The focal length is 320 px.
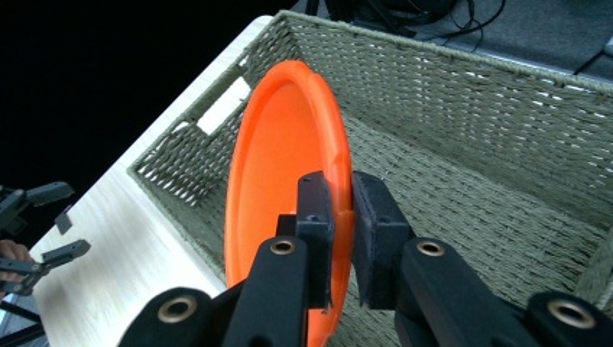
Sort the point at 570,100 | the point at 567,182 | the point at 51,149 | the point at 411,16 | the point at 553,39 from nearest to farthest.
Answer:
the point at 570,100 < the point at 567,182 < the point at 51,149 < the point at 553,39 < the point at 411,16

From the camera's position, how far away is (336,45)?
35.8 centimetres

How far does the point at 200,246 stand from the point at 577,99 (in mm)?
302

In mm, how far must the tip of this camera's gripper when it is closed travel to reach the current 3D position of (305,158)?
74

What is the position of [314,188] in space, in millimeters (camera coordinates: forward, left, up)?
(94, -3, -5)

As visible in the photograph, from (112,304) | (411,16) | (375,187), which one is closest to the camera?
(375,187)

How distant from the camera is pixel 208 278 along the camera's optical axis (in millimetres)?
375

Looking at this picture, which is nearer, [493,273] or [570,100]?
[570,100]

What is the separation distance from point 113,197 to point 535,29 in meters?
1.62

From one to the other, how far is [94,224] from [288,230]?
0.53 meters

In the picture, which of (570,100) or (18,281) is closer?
(570,100)

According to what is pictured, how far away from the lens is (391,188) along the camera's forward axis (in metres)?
0.34

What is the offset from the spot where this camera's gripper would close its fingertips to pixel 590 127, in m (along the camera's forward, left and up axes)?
(0.118, -0.201, 0.040)

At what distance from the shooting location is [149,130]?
0.56 meters

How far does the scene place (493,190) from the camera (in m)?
0.31

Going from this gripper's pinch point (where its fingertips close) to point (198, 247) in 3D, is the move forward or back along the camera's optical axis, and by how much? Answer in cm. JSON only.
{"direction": "forward", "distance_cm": 14.0}

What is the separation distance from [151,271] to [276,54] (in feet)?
1.07

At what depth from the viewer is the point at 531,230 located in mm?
279

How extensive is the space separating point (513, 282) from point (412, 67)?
0.21 metres

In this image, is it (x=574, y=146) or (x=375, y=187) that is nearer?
(x=375, y=187)

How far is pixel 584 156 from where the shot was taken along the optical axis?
0.826 ft

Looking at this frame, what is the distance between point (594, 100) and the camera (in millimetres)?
213

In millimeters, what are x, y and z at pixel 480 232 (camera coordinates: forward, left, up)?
(293, -164, -55)

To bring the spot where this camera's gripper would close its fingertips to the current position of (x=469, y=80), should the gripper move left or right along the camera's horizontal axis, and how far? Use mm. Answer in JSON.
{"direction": "right", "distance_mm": 131}

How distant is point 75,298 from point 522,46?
5.360 feet

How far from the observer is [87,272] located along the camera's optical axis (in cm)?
45.1

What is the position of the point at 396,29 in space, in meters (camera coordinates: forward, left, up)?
(1.488, -0.432, 0.683)
